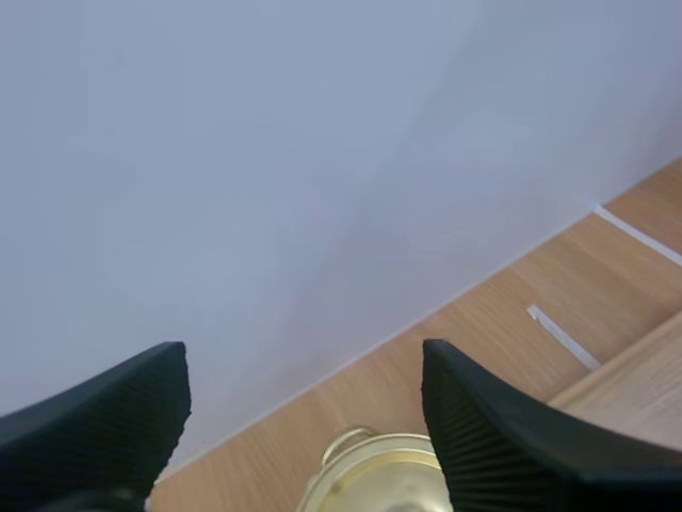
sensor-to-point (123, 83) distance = 19.4 centimetres
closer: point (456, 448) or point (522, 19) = point (456, 448)
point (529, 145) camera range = 37.4 centimetres
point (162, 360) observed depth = 10.1 centimetres
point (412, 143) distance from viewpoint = 30.6 centimetres
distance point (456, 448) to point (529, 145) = 34.8 centimetres
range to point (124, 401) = 8.4 centimetres
